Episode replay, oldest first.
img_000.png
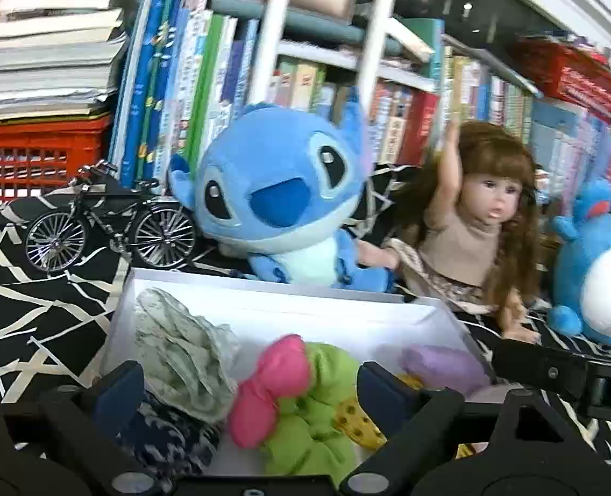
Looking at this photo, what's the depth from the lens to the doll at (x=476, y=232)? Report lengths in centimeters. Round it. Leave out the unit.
43

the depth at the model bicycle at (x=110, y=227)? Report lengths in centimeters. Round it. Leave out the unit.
36

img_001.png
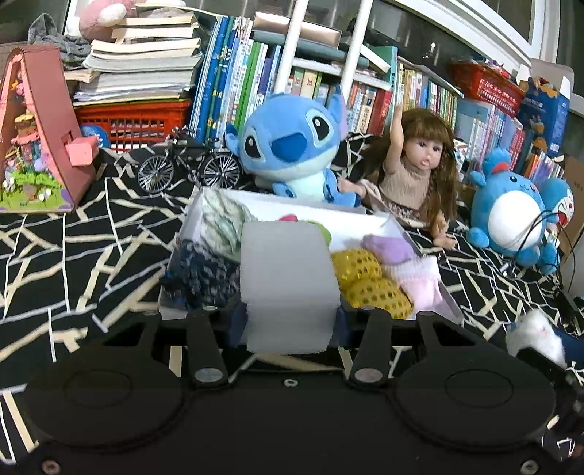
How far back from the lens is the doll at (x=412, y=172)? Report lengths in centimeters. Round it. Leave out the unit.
45

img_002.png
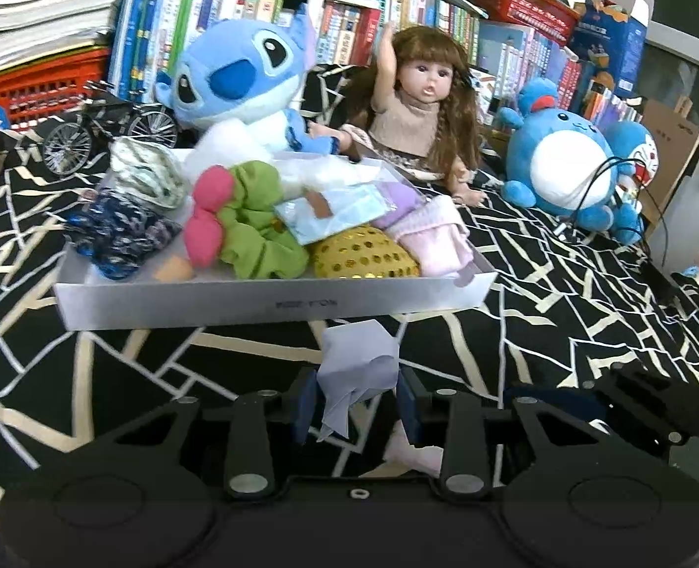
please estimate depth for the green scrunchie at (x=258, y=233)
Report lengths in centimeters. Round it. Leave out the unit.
24

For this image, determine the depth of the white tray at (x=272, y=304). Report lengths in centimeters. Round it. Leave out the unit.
21

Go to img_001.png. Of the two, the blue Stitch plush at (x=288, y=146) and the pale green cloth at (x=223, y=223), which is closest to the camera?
pale green cloth

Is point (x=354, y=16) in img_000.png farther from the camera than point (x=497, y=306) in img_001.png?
yes

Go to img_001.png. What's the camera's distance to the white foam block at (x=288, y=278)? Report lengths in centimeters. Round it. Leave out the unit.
13

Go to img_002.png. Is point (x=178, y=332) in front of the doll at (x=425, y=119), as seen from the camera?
yes

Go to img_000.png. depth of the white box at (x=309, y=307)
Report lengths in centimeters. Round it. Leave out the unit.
36

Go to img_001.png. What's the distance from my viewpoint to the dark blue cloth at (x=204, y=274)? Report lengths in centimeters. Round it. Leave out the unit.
22

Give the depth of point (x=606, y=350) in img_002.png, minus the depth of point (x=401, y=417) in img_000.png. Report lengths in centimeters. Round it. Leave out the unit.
18

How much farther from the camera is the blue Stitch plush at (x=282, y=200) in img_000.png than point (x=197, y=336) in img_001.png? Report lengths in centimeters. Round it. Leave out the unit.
23

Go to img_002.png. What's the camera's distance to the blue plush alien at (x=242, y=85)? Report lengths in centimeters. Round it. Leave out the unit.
31

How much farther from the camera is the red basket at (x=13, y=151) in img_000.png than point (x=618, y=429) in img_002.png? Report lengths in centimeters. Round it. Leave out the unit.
17

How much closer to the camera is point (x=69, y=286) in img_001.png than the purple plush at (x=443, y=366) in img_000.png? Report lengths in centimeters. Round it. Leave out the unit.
8

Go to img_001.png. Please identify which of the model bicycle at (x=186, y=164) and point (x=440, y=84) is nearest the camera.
model bicycle at (x=186, y=164)

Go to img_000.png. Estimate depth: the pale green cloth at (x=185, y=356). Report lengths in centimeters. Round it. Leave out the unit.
21

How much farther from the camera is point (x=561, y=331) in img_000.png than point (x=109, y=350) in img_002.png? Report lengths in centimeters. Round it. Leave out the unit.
30

